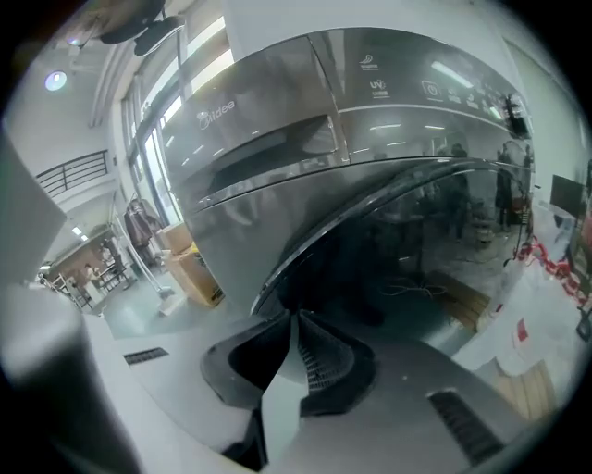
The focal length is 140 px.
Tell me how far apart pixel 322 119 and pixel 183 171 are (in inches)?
5.88

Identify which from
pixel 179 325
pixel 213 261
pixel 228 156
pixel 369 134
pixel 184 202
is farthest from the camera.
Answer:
pixel 179 325

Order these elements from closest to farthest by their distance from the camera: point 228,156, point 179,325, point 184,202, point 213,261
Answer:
point 228,156 < point 184,202 < point 213,261 < point 179,325

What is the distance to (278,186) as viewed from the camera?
0.107 meters

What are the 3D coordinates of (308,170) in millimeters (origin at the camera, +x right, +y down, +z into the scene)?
(9, -52, 97)

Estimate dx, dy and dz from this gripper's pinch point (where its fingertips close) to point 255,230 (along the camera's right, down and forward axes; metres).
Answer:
(-0.032, -0.063, 0.026)

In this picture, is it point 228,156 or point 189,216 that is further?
point 189,216

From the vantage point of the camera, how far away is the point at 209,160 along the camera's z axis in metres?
0.109

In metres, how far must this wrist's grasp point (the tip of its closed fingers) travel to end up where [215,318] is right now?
1.092

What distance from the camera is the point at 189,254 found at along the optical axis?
0.838 m

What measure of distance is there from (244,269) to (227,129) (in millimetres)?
149

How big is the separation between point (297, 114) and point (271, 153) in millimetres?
34

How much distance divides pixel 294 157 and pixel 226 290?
208 mm

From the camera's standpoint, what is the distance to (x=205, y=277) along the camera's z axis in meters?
0.922

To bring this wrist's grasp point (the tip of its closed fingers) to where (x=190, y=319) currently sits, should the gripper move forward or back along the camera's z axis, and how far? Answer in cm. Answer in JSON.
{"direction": "forward", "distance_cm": 77.3}

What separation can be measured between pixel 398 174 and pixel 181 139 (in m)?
0.203

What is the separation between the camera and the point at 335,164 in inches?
3.58

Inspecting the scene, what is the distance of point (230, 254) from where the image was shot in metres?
0.158

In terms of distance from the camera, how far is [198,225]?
5.98 inches

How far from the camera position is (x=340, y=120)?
7.6 cm

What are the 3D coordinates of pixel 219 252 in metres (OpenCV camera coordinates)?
(-0.095, 0.015, 0.162)

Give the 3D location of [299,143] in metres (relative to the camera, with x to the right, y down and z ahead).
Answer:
(0.003, -0.070, 0.089)

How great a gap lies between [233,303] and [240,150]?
22.4cm

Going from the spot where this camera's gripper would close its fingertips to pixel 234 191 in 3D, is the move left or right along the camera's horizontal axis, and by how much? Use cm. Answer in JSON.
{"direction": "left", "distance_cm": 4.9}

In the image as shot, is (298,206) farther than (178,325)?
No

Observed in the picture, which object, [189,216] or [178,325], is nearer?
[189,216]

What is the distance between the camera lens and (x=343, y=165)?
0.295ft
